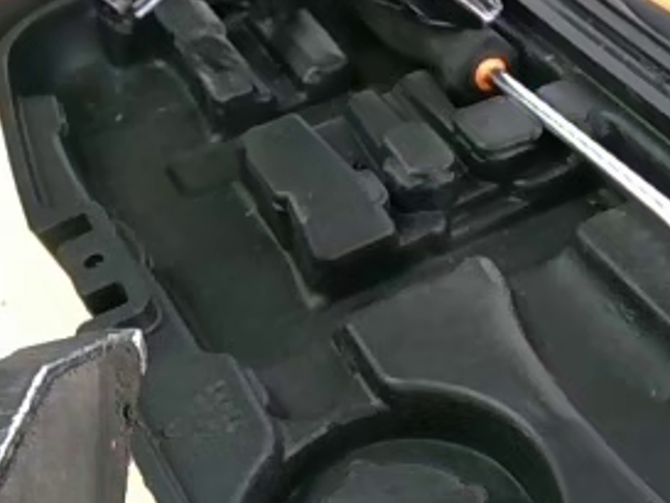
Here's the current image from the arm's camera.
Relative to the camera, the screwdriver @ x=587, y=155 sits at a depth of 22.7 centimetres.
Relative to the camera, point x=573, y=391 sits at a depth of 19.1 centimetres.
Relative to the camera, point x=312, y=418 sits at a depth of 19.2 centimetres.
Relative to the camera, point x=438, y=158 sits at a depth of 23.2 centimetres.
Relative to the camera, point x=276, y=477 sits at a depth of 18.1 centimetres.
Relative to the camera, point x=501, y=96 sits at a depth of 24.6 centimetres.
